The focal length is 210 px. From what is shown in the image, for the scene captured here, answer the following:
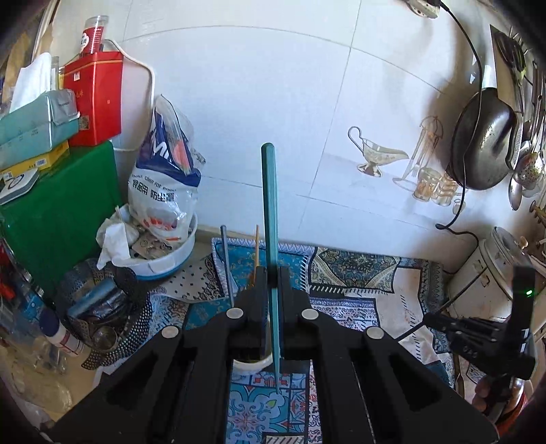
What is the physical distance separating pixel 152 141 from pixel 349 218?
396mm

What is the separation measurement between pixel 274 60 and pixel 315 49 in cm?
6.7

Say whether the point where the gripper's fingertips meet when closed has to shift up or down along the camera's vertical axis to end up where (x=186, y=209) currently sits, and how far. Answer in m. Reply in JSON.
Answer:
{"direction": "up", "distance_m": 0.053}

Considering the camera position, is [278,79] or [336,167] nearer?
[278,79]

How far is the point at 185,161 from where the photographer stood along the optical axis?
0.254m

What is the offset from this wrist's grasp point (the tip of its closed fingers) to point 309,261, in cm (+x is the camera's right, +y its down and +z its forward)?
(8.4, 6.3, 35.3)

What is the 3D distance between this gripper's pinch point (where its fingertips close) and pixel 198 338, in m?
0.070

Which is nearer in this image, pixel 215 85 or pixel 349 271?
pixel 215 85

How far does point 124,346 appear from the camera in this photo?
21.8cm

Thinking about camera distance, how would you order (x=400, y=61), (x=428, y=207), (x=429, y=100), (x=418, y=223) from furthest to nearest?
(x=418, y=223)
(x=428, y=207)
(x=429, y=100)
(x=400, y=61)

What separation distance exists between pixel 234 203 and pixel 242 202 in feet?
0.056

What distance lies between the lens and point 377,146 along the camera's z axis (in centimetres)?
32.7

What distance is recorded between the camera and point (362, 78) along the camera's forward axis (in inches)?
10.23

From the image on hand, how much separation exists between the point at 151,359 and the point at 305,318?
0.060m

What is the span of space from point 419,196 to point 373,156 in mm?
149

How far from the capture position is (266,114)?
31.8 cm

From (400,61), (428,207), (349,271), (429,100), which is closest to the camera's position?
(400,61)

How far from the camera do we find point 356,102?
0.287 m

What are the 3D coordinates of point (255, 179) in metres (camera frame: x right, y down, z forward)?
(-0.034, -0.078, 0.391)

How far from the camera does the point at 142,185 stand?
0.972 feet

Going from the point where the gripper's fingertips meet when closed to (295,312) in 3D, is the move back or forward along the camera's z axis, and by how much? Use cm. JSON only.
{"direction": "back", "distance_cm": 5.1}

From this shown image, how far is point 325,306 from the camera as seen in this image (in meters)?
0.407

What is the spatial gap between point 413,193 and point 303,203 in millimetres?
239

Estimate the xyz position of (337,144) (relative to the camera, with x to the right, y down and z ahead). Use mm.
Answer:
(110, -131, 336)

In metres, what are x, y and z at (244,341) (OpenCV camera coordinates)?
(-0.011, 0.045, 0.069)

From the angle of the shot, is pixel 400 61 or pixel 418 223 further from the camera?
pixel 418 223

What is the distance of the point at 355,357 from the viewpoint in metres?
0.063
